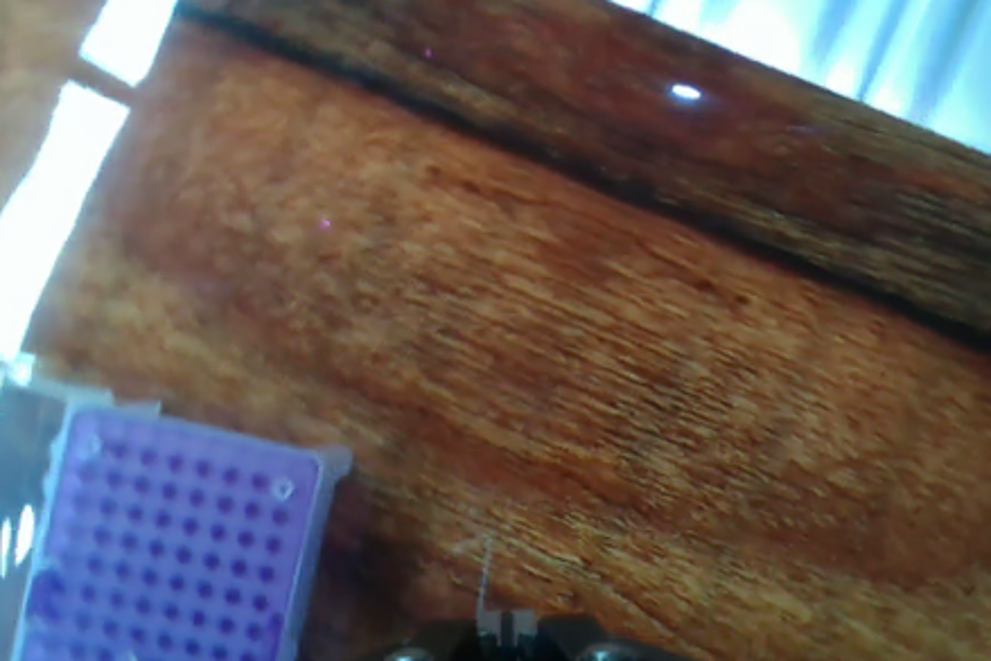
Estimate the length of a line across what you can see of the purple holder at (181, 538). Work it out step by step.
Physical size: about 8.5 cm
Opposite edges: (35, 576), (299, 635)
Apparent size = sqrt((299 - 35)^2 + (635 - 576)^2) = 271 px
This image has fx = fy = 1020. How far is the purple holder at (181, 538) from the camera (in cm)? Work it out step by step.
Distance from the camera = focal length * physical size / apparent size = 1020 * 8.5 / 271 = 32.0 cm
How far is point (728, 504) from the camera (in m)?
0.35
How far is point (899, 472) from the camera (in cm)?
35.0
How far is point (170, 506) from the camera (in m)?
0.32
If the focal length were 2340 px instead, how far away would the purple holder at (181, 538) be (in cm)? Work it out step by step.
Distance from the camera = focal length * physical size / apparent size = 2340 * 8.5 / 271 = 73.4 cm
